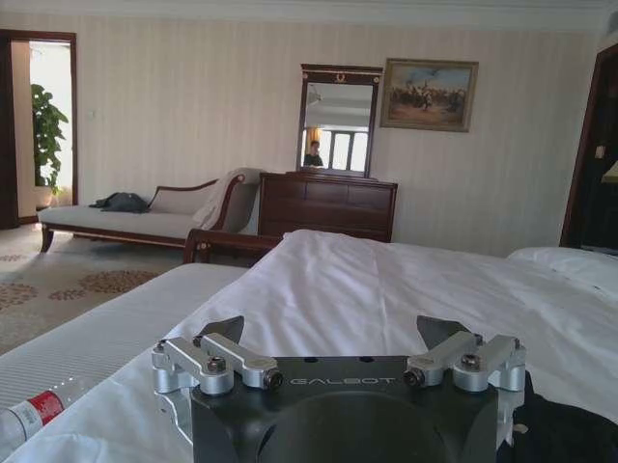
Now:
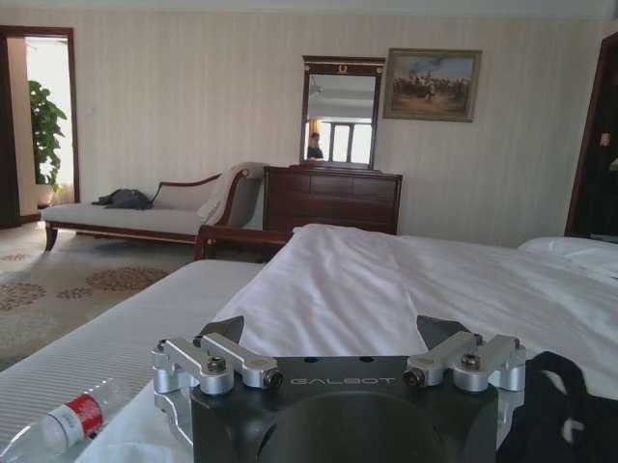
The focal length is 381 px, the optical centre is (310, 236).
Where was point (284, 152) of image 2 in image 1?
[281, 159]
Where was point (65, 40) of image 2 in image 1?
[68, 44]
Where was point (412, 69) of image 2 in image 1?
[409, 79]
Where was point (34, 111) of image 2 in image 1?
[36, 114]
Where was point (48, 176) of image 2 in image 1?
[48, 178]
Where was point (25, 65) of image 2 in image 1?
[28, 68]
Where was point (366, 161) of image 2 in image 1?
[362, 169]
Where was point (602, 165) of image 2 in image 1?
[596, 177]
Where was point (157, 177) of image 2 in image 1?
[155, 182]
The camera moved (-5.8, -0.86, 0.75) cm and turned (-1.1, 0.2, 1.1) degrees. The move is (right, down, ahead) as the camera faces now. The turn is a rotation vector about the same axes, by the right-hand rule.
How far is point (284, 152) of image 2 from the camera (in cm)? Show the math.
In image 1: (281, 159)
Lens distortion: small
With the camera's turn undone = (281, 159) rotated by (1.1, -0.2, -1.1) degrees = (278, 152)
Shift in x = 278 - 284 = -6 px, too small to triangulate
Estimated depth ≈ 370.5 cm
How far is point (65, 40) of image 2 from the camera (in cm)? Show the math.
In image 1: (68, 44)
Lens distortion: small
With the camera's turn undone = (68, 44) rotated by (1.1, -0.2, -1.1) degrees = (60, 39)
Shift in x = 60 - 65 = -5 px, too small to triangulate
Estimated depth ≈ 380.6 cm
